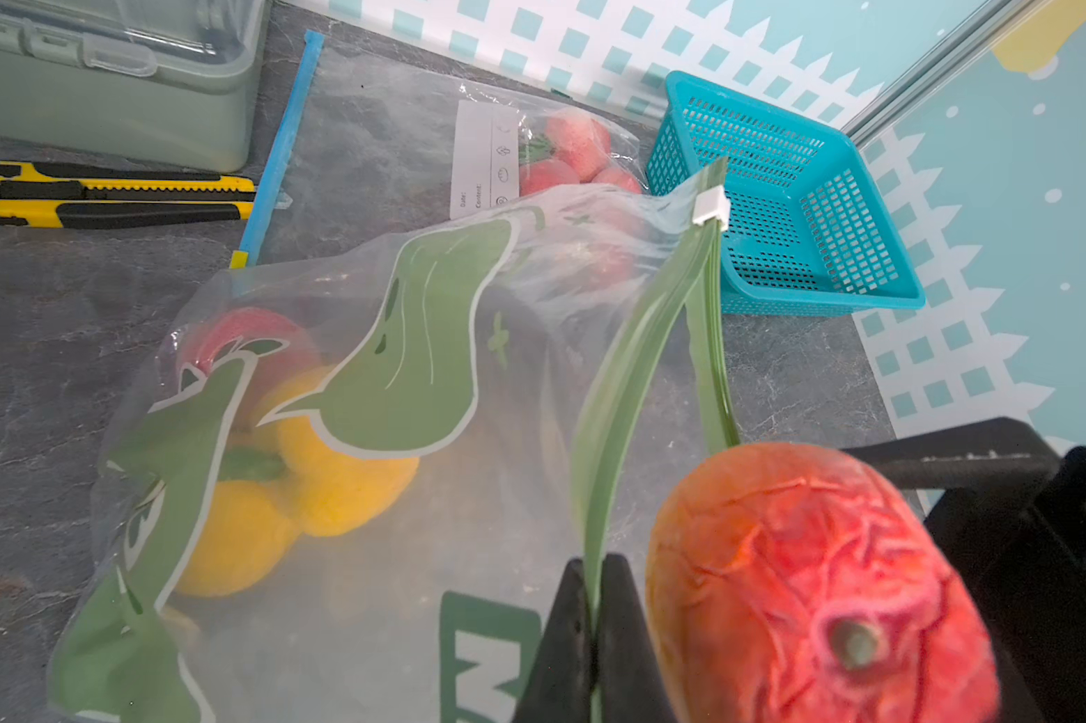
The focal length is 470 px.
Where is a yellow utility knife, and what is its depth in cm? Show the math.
Position in the image: (102, 196)
Edge pixels: (96, 229), (99, 167)
Size in the image = sqrt((99 - 96)**2 + (229 - 167)**2) = 62 px
True size ~ 4.0 cm
Depth = focal length * true size / size in the image = 470 * 4.0 / 62 = 30.3 cm
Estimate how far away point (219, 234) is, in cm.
33.0
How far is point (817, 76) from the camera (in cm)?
67.2
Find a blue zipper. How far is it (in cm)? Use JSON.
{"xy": [281, 134], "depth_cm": 37.4}
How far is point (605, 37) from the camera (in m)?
0.561
